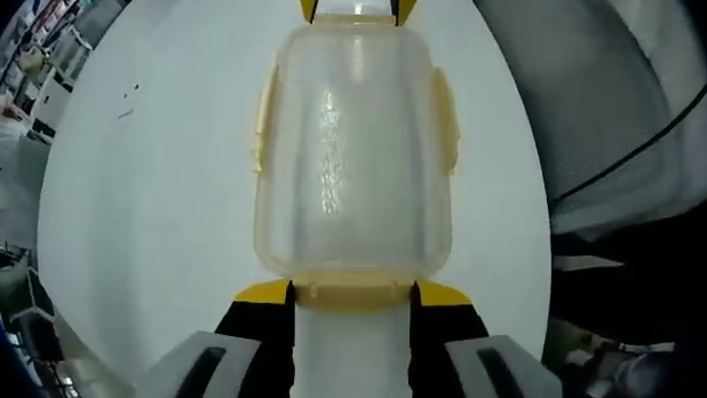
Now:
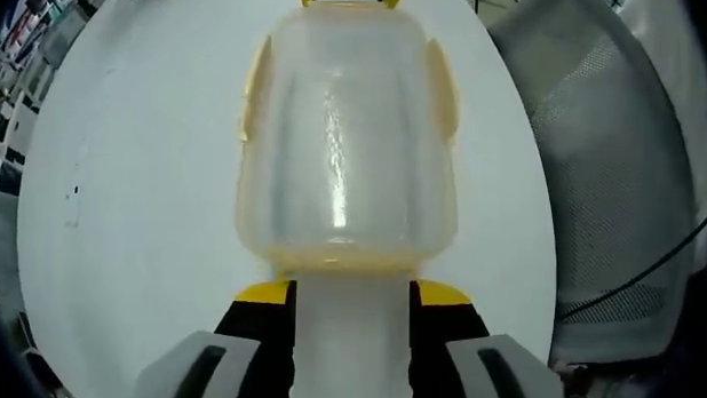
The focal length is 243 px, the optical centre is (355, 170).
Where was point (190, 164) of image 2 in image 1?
[249, 48]
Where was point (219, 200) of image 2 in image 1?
[268, 61]
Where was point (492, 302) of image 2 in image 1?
[467, 133]
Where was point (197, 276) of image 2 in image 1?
[239, 105]
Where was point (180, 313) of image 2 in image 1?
[214, 138]
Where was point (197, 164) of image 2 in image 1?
[254, 47]
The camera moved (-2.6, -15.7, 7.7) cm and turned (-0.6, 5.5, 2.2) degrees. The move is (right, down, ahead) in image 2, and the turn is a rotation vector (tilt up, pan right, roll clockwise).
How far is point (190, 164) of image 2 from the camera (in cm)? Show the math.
In image 1: (249, 48)
Lens distortion: too large to triangulate
Depth: about 18.3 cm
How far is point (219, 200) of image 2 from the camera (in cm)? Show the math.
In image 1: (268, 61)
Lens distortion: too large to triangulate
Depth: about 17.5 cm
